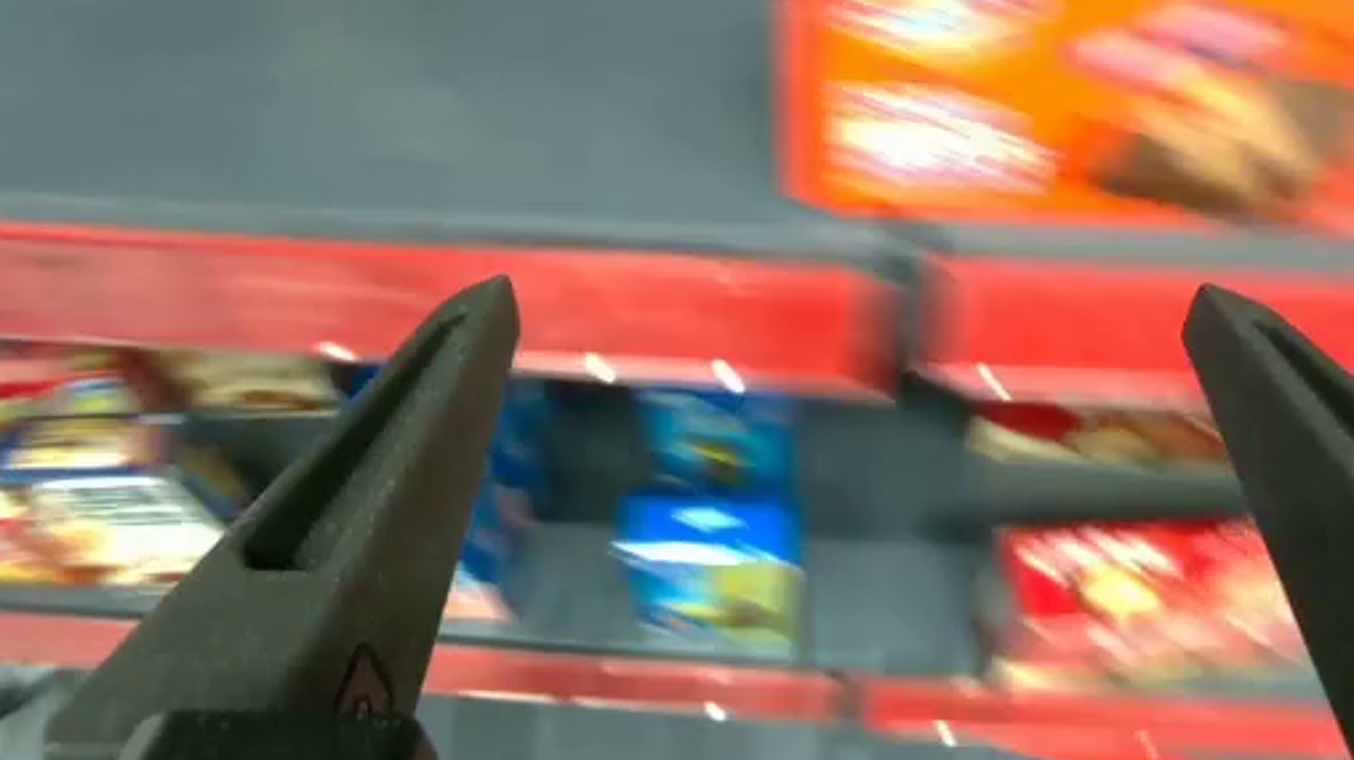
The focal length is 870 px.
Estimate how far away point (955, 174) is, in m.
0.278
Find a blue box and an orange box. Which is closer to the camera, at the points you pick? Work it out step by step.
Blue box: pixel (707, 550), depth ≈ 53.2 cm
Orange box: pixel (1152, 41), depth ≈ 23.9 cm
Compare the depths: 23.9 < 53.2
Closer to the camera: orange box
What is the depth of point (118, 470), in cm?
51.9
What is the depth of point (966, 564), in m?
0.657
